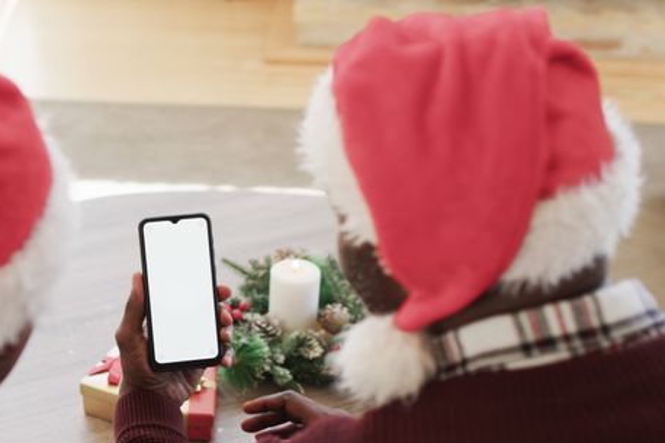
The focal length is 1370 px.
- proximity winner the white pom pom seen at (382, 362) vs the white pillar candle: The white pom pom
- more remote of the red santa hat seen at (463, 172) and the smartphone: The smartphone
- object width the red santa hat seen at (463, 172): 0.29 metres
- Distance (the smartphone seen at (180, 291), the christmas wreath seen at (278, 342)): 0.14 metres
